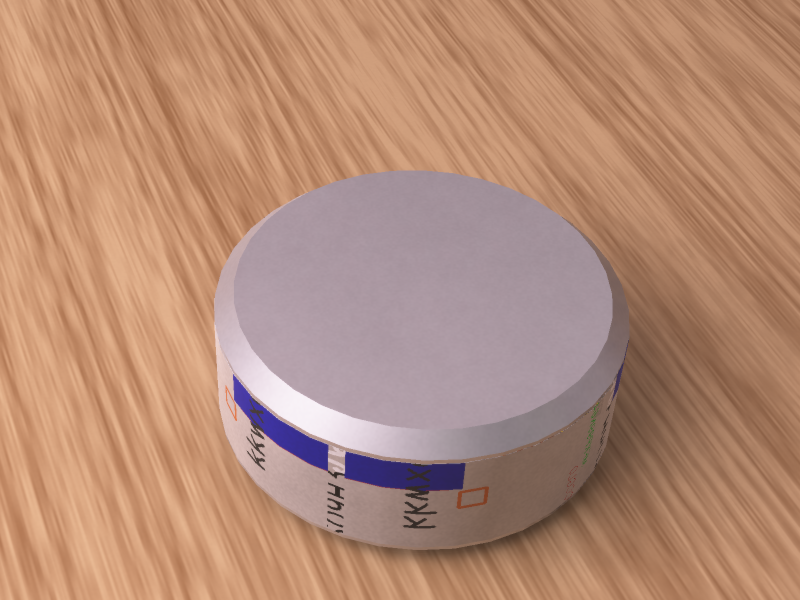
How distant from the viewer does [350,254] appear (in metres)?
0.302

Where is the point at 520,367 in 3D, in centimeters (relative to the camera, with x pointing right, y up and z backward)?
(2.3, -1.3, -28.0)

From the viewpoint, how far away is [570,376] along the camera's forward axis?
0.279 meters

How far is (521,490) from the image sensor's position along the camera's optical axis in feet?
0.921

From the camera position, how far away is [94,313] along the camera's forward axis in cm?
33.6

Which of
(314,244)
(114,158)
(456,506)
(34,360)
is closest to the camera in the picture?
(456,506)

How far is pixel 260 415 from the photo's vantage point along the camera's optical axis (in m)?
0.280

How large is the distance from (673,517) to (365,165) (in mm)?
131

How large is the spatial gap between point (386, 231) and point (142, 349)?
0.211 ft

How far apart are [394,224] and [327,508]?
64 mm

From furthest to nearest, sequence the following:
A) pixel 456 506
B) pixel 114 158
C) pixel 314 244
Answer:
1. pixel 114 158
2. pixel 314 244
3. pixel 456 506

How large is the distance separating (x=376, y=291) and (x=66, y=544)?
79mm

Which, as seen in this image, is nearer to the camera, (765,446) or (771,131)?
(765,446)

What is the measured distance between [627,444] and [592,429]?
0.030 m

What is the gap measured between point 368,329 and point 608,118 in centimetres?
14.2

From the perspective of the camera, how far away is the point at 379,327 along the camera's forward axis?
0.287 meters

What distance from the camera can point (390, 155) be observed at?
0.384 m

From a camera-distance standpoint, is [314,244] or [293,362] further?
[314,244]

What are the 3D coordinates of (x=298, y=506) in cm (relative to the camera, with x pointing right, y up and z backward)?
(-2.0, -4.1, -28.8)

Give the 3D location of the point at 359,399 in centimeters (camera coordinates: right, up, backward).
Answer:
(-0.8, -1.9, -27.3)

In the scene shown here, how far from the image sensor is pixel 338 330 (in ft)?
0.937

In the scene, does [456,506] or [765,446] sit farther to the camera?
[765,446]

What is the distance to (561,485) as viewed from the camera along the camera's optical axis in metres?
0.289
